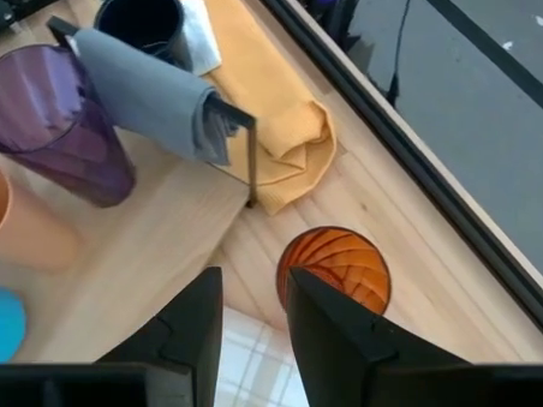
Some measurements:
Turn this photo upside down. Is the gripper then to the left or right of the purple tumbler?
left
Suppose you trimmed away the right half of the picture. Would most of the purple tumbler remain?
yes
